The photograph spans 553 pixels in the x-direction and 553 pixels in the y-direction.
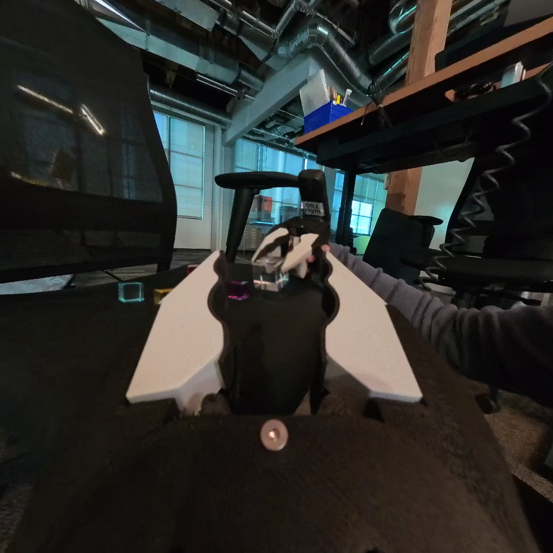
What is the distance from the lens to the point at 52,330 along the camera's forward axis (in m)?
0.195

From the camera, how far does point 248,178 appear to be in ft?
1.882

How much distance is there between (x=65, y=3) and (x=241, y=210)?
50.9 centimetres

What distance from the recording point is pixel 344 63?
8.762 feet

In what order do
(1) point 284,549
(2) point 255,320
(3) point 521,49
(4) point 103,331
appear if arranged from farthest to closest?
(3) point 521,49
(2) point 255,320
(4) point 103,331
(1) point 284,549

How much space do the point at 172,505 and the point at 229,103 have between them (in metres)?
5.991

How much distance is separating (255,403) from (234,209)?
54.9 cm

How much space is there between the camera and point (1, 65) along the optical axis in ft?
1.148

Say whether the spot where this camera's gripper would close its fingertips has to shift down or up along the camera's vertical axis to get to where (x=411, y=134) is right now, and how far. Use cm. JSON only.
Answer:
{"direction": "up", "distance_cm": 46.9}

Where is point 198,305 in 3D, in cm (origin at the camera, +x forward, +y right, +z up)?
(9.1, -3.1, -1.1)

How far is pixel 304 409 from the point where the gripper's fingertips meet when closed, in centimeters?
15.9

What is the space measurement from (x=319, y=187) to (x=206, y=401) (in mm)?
367

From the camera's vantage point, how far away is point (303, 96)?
1.146m

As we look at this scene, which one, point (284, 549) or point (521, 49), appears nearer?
point (284, 549)

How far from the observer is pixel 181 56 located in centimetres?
305.5

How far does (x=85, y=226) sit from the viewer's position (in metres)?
0.463

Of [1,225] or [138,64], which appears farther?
[138,64]

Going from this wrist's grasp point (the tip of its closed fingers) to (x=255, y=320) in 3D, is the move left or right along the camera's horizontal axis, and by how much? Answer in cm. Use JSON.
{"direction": "left", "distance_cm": 2.6}

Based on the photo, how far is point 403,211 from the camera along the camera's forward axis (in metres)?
1.866

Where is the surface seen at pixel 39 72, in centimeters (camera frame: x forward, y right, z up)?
(39.8, -40.7, 35.0)

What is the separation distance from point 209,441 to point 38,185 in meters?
0.537

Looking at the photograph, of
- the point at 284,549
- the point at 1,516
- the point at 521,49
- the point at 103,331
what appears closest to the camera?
the point at 284,549

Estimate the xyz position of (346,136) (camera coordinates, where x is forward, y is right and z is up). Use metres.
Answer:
(1.068, 0.321, 0.642)

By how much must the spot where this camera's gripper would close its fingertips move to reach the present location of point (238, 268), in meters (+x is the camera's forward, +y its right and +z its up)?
(0.436, -0.095, 0.005)

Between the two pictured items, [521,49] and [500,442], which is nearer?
[521,49]

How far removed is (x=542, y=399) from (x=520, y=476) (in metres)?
0.582

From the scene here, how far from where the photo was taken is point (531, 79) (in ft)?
1.802
